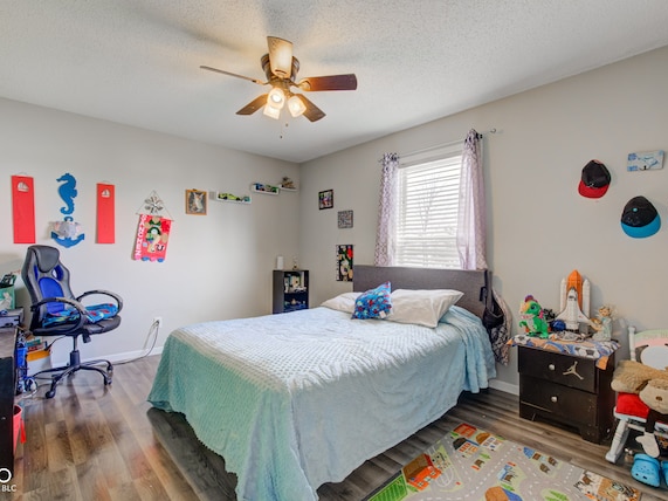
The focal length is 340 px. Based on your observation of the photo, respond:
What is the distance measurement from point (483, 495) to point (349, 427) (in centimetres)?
75

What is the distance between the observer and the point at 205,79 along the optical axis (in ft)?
8.71

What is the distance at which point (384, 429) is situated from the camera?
1.88 m

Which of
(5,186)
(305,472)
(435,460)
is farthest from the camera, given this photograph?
(5,186)

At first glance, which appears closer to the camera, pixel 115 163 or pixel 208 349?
pixel 208 349

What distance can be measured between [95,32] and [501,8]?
242 cm

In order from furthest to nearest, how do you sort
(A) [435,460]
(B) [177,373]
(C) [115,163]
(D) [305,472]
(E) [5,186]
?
1. (C) [115,163]
2. (E) [5,186]
3. (B) [177,373]
4. (A) [435,460]
5. (D) [305,472]

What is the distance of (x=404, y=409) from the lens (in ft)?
6.59

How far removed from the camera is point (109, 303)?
137 inches

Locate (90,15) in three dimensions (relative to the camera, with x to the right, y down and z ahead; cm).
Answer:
(-141, -136, 197)

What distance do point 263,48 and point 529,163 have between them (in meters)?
2.25

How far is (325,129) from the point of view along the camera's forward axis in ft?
12.2

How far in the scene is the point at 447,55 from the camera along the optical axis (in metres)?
2.30

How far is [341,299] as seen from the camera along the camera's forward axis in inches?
135

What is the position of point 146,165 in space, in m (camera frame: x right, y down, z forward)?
(-2.11, -0.96, 3.82)

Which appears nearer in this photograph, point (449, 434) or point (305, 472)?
point (305, 472)

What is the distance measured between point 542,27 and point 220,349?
107 inches

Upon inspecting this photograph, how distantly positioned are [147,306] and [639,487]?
429 centimetres

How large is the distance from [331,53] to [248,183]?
2625mm

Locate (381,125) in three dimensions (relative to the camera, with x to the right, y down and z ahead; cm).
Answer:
(52, -134, 361)

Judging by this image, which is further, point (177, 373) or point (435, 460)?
point (177, 373)

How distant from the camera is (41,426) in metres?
2.30

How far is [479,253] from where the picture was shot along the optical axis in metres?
2.99
